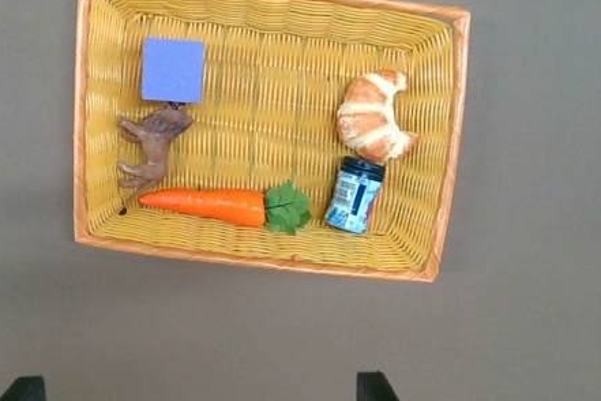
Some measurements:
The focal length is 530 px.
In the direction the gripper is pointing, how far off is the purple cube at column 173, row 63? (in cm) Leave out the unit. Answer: 37
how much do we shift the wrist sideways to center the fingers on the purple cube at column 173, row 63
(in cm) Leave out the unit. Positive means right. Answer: -5
